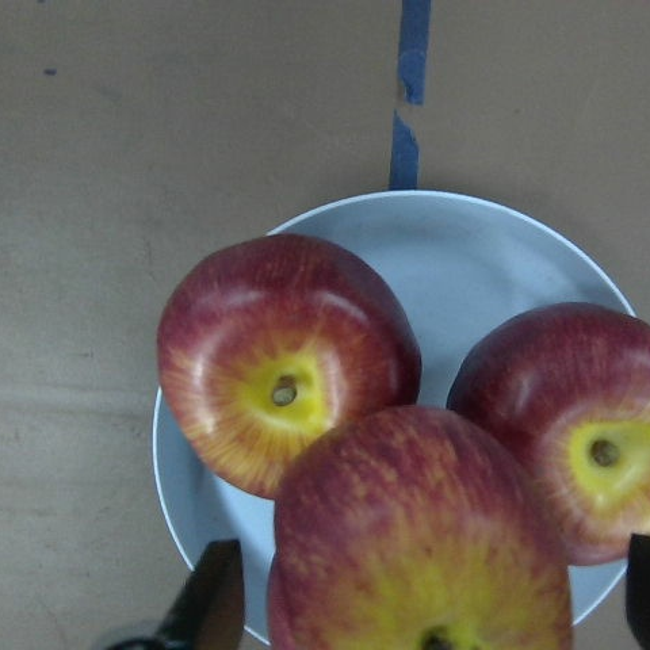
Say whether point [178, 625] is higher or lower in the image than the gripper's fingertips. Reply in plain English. In the image, point [178, 625] appears lower than the gripper's fingertips.
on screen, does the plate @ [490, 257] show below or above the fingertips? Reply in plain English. The plate @ [490, 257] appears above the fingertips in the frame.
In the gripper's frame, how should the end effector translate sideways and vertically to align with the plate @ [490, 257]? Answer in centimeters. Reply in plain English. In the end effector's frame, pointing the fingers straight at the plate @ [490, 257] calls for a shift of 2.5 centimeters to the right and 7.5 centimeters up.
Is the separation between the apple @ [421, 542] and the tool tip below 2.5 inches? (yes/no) yes
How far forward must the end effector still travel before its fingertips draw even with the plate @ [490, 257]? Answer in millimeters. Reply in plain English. Counting only the direction the gripper points, the plate @ [490, 257] is ahead of the jaw tips by 69 millimeters.
